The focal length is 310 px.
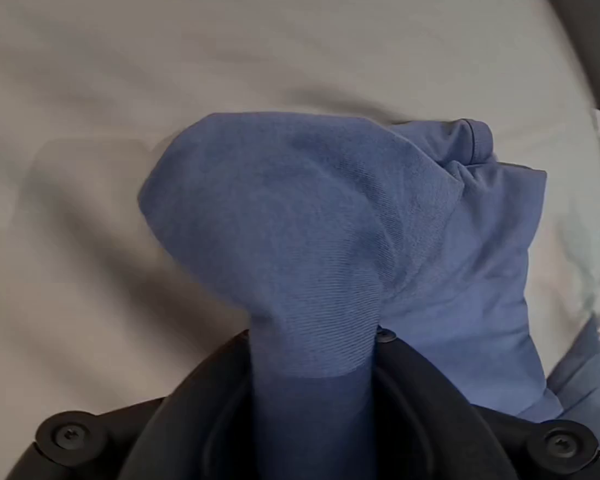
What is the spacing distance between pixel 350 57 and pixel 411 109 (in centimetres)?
5.2

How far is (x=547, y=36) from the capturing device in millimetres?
427

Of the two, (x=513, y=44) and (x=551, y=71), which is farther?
(x=551, y=71)

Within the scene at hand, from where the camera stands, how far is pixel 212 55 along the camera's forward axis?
0.12 metres

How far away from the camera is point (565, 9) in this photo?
58.3 cm

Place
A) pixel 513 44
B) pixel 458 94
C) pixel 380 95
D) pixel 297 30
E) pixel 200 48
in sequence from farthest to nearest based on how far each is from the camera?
1. pixel 513 44
2. pixel 458 94
3. pixel 380 95
4. pixel 297 30
5. pixel 200 48

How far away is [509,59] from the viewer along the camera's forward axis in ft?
0.91

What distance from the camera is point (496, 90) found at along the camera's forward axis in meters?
0.24

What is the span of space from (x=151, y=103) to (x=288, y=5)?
0.10 meters

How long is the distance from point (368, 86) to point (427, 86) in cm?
6.0

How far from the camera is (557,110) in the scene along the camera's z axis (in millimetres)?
346

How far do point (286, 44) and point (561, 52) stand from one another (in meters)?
0.80

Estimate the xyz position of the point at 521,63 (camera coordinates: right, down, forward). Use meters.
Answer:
(0.297, -0.222, 0.296)

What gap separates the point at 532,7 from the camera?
42.0 centimetres

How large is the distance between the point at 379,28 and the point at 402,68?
3.3 centimetres

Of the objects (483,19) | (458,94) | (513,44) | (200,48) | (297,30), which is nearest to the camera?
(200,48)

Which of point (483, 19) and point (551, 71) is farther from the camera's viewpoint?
point (551, 71)

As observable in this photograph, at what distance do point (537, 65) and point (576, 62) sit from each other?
57.6 centimetres

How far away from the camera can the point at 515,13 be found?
1.112 feet

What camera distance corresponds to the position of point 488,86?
233mm

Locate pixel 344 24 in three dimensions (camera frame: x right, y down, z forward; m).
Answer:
(0.026, -0.131, 0.158)

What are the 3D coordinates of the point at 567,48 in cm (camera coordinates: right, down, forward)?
(76.8, -50.5, 53.9)

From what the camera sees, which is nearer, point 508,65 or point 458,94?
point 458,94
